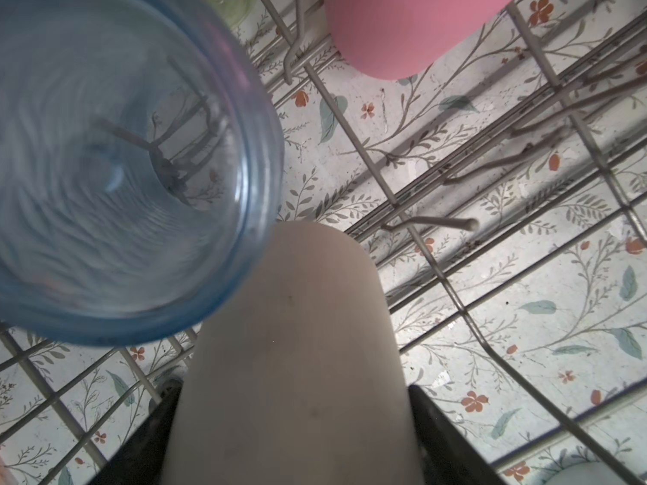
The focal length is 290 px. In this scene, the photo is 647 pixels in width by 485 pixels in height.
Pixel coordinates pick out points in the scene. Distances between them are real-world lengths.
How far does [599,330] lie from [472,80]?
0.639 ft

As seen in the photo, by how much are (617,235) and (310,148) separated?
0.225m

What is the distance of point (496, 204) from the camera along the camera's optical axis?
0.731 ft

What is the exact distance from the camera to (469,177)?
220mm

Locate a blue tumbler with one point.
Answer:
(72, 158)

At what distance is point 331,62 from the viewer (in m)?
0.207

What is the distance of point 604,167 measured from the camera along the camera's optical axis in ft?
0.724

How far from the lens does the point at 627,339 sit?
23.8 centimetres

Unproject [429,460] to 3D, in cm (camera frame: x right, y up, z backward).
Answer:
(2.7, -5.3, -7.9)

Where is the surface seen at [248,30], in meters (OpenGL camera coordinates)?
(-0.055, 0.143, -0.202)

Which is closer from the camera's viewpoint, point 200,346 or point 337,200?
point 200,346

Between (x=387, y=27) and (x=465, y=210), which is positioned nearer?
(x=387, y=27)

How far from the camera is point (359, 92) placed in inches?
8.28

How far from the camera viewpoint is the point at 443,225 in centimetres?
22.4

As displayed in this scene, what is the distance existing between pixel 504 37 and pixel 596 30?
0.185 ft

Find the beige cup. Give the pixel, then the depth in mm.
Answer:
(292, 359), 69 mm

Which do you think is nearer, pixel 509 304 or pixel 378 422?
pixel 378 422

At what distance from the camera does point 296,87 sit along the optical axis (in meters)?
0.208

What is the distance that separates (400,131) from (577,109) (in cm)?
11.8
